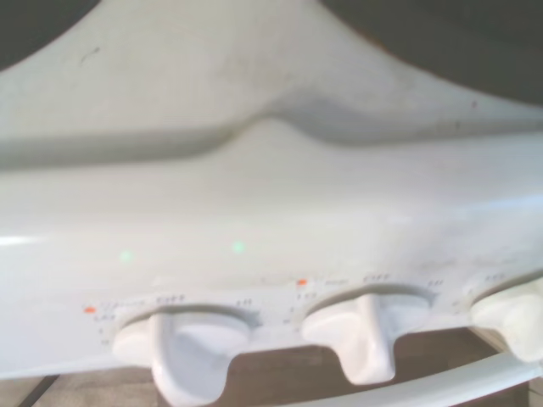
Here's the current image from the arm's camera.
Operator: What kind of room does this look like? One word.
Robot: Kitchen
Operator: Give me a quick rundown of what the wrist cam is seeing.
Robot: It's a close, blurry view of the front of a white stove, with control knobs along the panel and parts of two dark round burners at the top. A white handle and some of the tiled floor show at the bottom. There are a few small stains and marks on the white surface.
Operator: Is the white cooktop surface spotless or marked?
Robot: It's marked, with a few small dark specks and faint stains.
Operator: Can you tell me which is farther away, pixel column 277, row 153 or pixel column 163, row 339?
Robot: pixel column 163, row 339
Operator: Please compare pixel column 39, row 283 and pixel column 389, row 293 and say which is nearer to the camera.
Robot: pixel column 39, row 283
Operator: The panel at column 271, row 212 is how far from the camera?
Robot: around 5.6 inches
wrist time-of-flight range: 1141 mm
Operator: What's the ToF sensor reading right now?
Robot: The wrist time-of-flight sensor reads 1141 mm.
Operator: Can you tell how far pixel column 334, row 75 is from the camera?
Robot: around 6.2 inches
